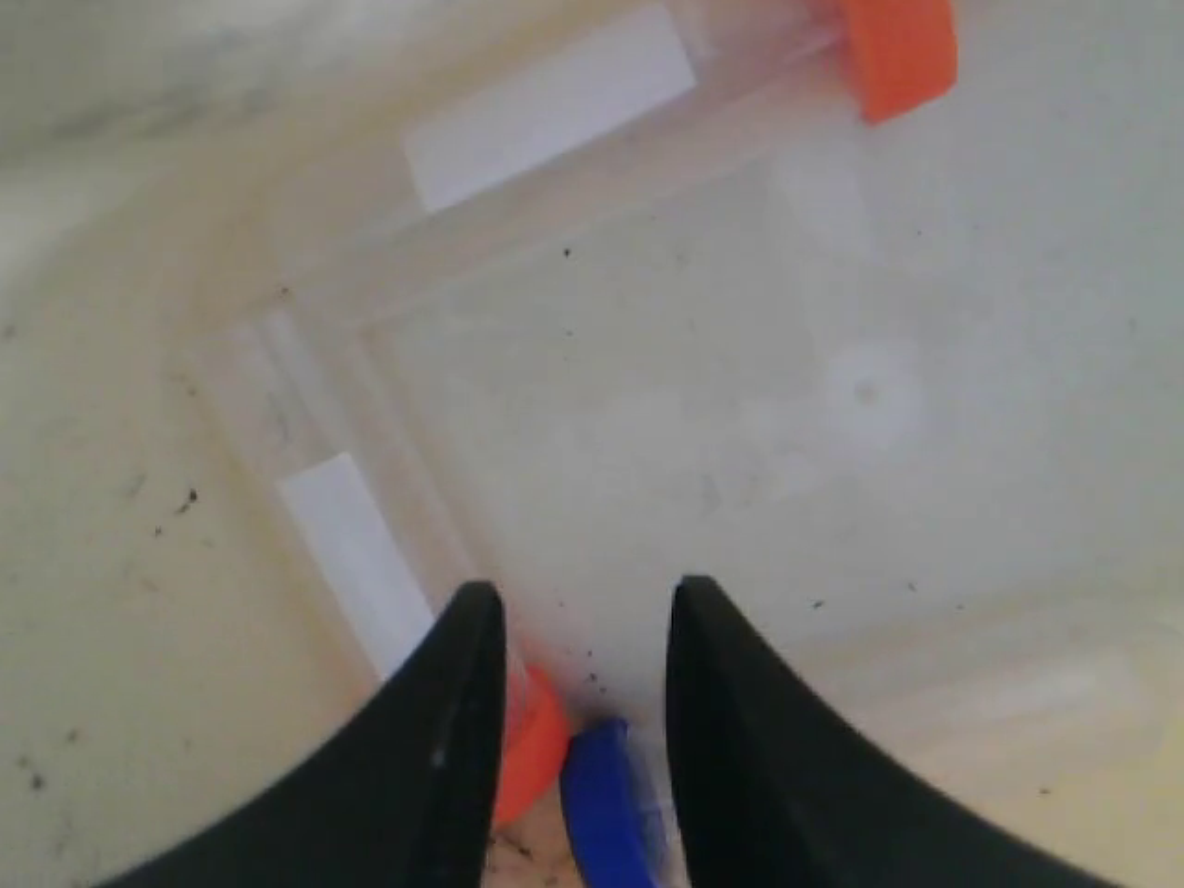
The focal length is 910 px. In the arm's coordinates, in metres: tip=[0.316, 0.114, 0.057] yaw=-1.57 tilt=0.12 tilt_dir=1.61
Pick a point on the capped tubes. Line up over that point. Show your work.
Capped tubes: pixel (352, 537)
Going straight down, the gripper lands at: (616, 475)
Gap right in the image ≈ -0.047 m
Gap up in the image ≈ -0.009 m
Image right, in the arm's axes = (cos(yaw), sin(yaw)) = (cos(-1.57), sin(-1.57)) = (0.001, -1.000)
Image up, in the arm's axes = (-sin(yaw), cos(yaw)) = (1.000, 0.001)
Move = gap right · image right + gap up · image up = -0.047 · (0.001, -1.000) + (-0.009) · (1.000, 0.001) = (-0.009, 0.047) m
New position = tip + move = (0.316, 0.114) + (-0.009, 0.047) = (0.307, 0.161) m
Distance to move = √((-0.009)² + 0.047²) = 0.048 m
Lined up to begin with (within 0.02 m)? 0.048 ≥ 0.02, so no
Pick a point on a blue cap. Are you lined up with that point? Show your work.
Blue cap: pixel (602, 824)
Going straight down, the gripper lands at: (616, 475)
Gap right in the image ≈ 0.001 m
Gap up in the image ≈ -0.059 m
Image right, in the arm's axes = (cos(yaw), sin(yaw)) = (cos(-1.57), sin(-1.57)) = (0.001, -1.000)
Image up, in the arm's axes = (-sin(yaw), cos(yaw)) = (1.000, 0.001)
Move = gap right · image right + gap up · image up = 0.001 · (0.001, -1.000) + (-0.059) · (1.000, 0.001) = (-0.059, -0.001) m
New position = tip + move = (0.316, 0.114) + (-0.059, -0.001) = (0.257, 0.113) m
Distance to move = √((-0.059)² + (-0.001)²) = 0.059 m
Lined up (within 0.02 m)? 0.059 ≥ 0.02, so no
